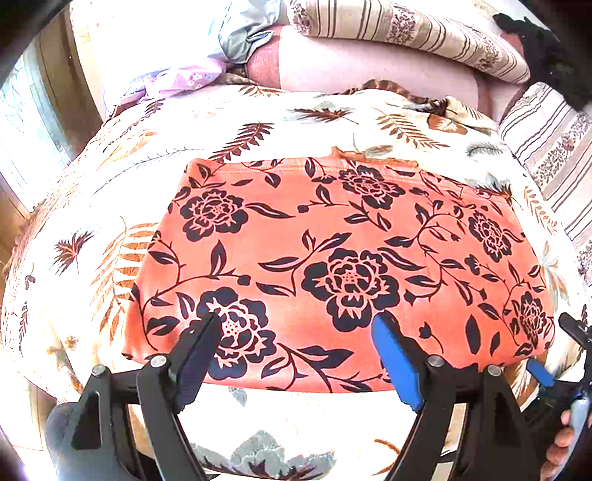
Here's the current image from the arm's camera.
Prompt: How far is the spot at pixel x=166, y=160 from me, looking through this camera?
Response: Roughly 313 mm from the viewpoint.

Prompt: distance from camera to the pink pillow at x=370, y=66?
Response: Somewhere near 416 mm.

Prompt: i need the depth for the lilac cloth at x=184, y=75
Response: Roughly 384 mm.

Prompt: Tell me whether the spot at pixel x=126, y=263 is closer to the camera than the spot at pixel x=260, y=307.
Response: nope

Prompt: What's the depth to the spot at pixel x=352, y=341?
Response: The depth is 145 mm.

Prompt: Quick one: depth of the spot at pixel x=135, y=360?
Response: 134 mm from the camera.

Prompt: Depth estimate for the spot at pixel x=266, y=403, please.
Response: It's roughly 144 mm from the lens.

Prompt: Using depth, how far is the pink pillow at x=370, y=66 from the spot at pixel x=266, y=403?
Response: Close to 693 mm.

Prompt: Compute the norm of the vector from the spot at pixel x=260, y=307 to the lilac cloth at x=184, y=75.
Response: Looks like 590 mm.

